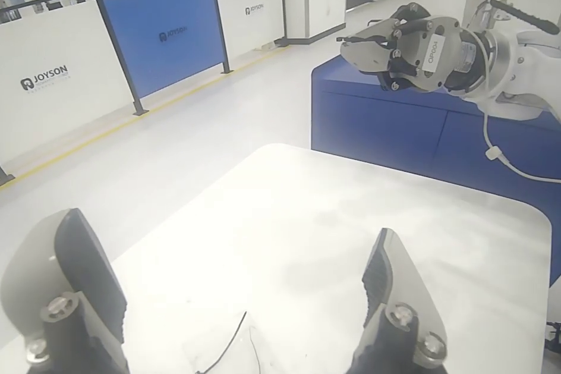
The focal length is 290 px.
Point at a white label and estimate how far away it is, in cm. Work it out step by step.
Position in the image: (435, 41)
Opposite edges: (429, 71), (439, 35)
Apparent size = sqrt((439 - 429)^2 + (71 - 35)^2) = 37 px
Physical size ≈ 3.7 cm
Depth = focal length * physical size / apparent size = 290 * 3.7 / 37 = 29.0 cm
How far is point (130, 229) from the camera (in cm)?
163.4
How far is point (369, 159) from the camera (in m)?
0.707
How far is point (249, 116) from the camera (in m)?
2.600
